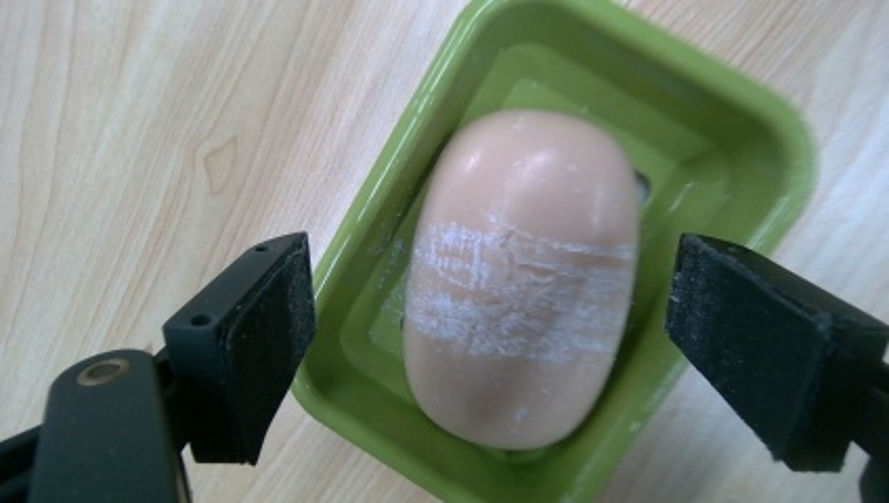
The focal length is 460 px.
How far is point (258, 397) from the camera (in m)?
0.070
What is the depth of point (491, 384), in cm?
11.3
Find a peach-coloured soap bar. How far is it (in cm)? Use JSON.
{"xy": [525, 283], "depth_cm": 10.6}
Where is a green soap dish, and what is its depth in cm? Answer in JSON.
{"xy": [734, 135], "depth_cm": 11.0}
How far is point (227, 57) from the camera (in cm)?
14.9
